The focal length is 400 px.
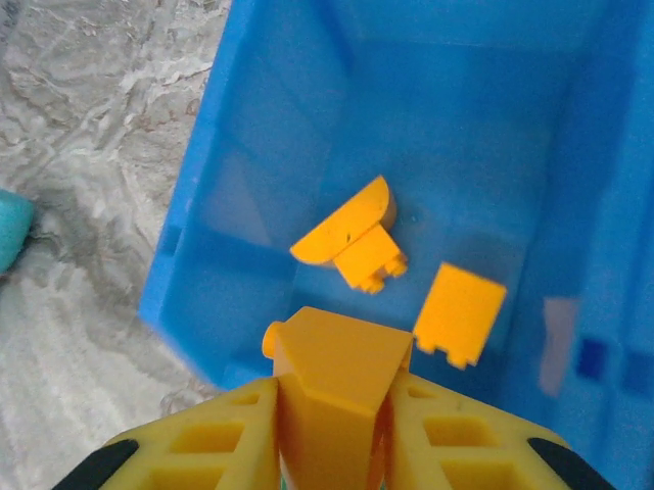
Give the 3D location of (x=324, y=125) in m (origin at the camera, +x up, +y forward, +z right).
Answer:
(0.071, 0.236, -0.002)

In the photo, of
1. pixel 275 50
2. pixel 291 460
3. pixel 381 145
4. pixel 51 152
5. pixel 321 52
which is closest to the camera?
pixel 291 460

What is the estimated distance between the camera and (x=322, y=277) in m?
0.244

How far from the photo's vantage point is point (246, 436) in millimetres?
65

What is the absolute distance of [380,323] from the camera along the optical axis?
9.04 inches

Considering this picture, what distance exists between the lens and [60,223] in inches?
12.73

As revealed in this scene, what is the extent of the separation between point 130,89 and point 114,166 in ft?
0.215

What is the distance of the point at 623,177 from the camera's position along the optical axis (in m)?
0.107

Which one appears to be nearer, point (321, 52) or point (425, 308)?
point (425, 308)

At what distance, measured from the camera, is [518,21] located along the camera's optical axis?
0.205m

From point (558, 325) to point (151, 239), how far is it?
0.265 m

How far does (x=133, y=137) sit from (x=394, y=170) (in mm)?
211

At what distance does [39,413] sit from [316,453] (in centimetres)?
32.7

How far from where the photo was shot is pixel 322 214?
0.820 ft

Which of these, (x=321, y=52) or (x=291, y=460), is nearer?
(x=291, y=460)

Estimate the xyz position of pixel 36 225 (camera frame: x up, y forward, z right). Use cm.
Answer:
(1.7, 33.1, -24.5)

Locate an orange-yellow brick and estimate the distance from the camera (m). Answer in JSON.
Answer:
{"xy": [337, 378], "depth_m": 0.074}

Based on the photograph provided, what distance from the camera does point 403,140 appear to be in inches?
9.47
